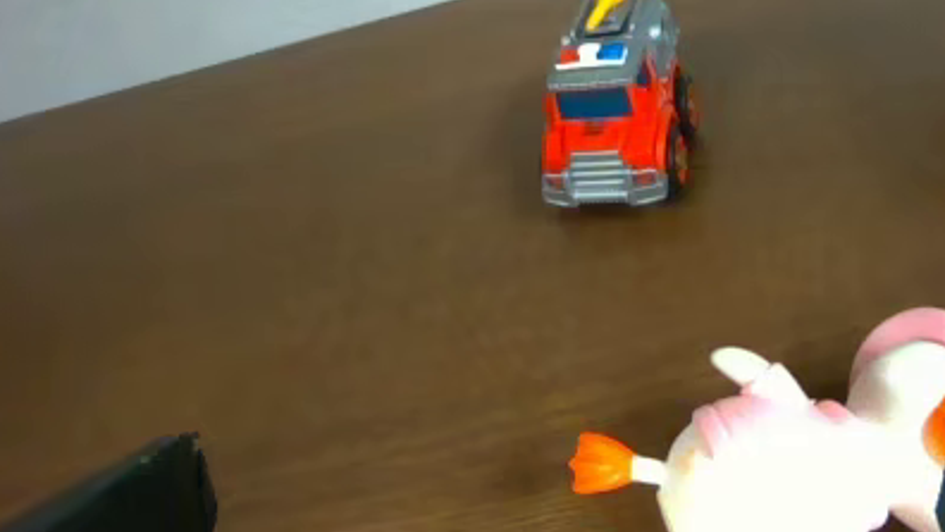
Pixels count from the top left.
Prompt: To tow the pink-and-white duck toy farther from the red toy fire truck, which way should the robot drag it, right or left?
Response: right

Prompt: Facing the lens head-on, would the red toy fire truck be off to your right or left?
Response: left

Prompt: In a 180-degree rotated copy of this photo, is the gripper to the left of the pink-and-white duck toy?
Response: no

